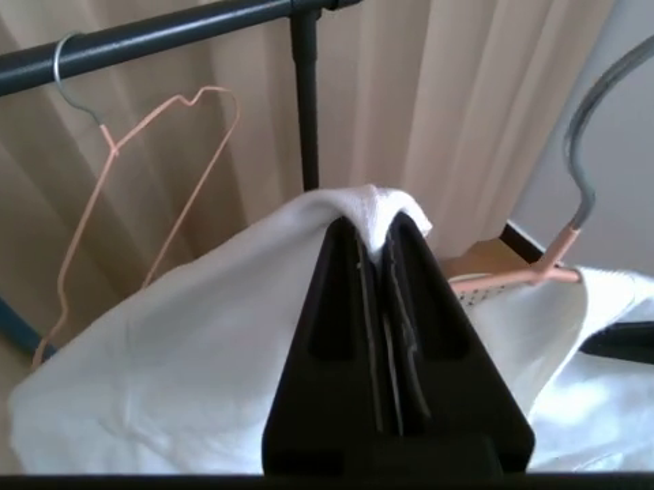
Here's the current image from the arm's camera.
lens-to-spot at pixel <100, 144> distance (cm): 55.6
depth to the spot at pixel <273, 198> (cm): 81.4
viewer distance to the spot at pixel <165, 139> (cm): 60.3
